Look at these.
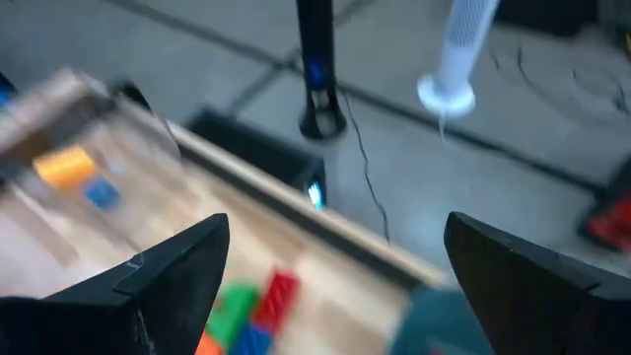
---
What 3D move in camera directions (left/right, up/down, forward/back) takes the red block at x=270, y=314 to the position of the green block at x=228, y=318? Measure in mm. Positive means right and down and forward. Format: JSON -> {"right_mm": -41, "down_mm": 1, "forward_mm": -10}
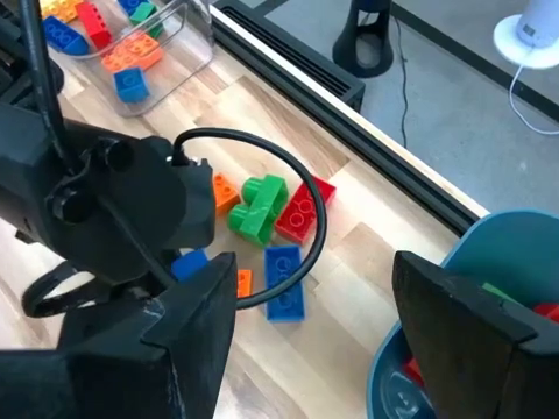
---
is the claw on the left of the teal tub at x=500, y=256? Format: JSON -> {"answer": true}
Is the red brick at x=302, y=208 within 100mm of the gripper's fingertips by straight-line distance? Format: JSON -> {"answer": false}
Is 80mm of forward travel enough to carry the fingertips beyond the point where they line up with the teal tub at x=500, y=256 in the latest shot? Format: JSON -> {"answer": false}
